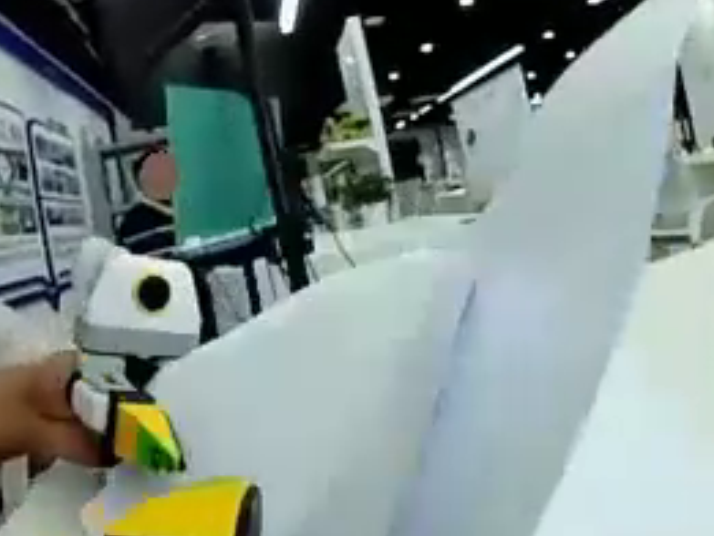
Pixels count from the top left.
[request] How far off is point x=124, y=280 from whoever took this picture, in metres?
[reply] The depth is 0.336m.
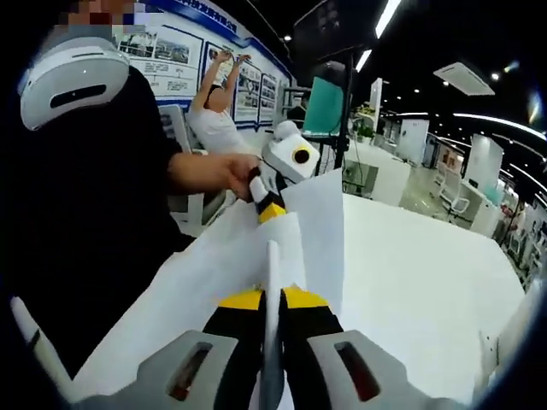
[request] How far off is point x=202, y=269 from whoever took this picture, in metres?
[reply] The depth is 0.229m.
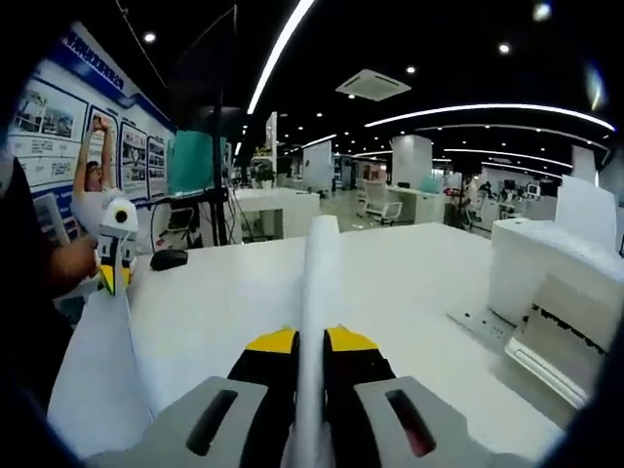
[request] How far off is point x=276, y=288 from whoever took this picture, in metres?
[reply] The depth is 0.336m.
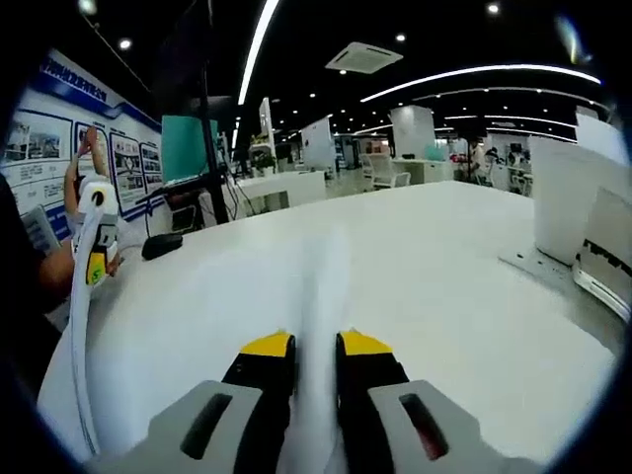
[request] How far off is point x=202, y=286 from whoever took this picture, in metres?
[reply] The depth is 0.213m.
